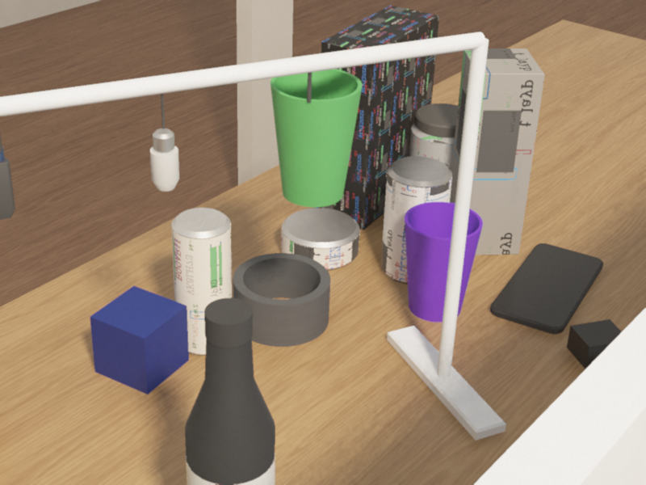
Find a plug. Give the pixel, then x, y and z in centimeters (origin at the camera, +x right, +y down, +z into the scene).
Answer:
[164, 160], at (-10.9, -5.6, 73.5)

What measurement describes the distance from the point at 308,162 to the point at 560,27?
3.883 feet

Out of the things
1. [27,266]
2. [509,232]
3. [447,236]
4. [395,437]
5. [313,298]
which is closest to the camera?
[395,437]

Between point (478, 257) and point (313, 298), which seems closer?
point (313, 298)

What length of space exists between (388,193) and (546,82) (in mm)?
642

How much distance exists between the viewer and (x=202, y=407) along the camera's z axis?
0.69m

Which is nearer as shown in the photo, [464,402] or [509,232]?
[464,402]

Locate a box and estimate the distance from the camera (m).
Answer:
(501,145), 1.122 m

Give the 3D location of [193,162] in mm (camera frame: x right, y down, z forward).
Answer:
(-331, -205, 2740)

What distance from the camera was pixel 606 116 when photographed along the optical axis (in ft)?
5.04

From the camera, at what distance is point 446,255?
1023mm

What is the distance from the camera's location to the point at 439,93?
1.59 metres

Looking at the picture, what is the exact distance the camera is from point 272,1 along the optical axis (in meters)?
2.30

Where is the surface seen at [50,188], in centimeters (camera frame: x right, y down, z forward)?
(-65.7, -13.0, 259.0)

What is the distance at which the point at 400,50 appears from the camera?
0.79m

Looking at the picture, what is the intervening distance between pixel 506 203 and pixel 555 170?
248 mm

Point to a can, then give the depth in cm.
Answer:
[200,267], 95.8 cm

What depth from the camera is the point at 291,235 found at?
1.14 meters

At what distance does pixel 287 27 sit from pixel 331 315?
140.7cm

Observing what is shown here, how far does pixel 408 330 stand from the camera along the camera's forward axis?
1.04 meters
